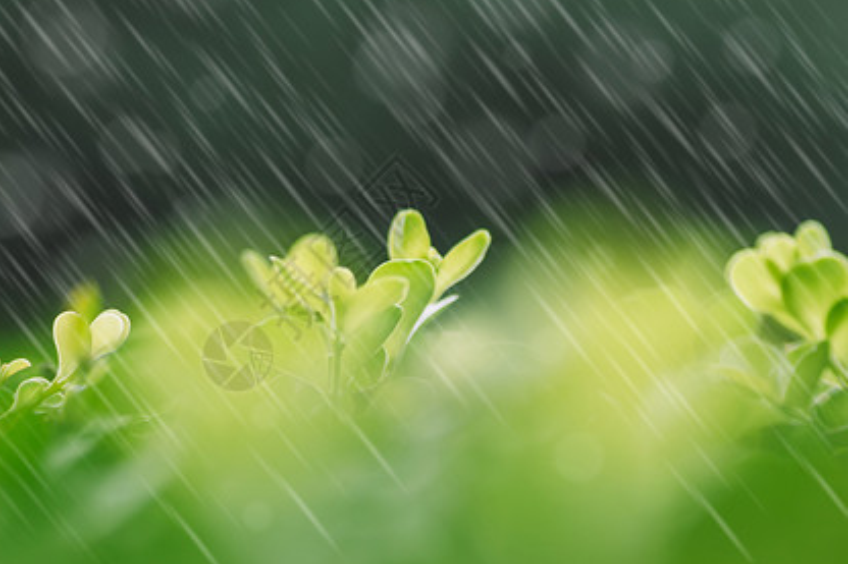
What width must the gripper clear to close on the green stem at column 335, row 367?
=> Roughly 0.002 metres.
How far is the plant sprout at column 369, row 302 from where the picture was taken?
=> That's 0.363 metres.
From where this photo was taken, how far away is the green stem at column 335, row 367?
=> 0.355 metres.
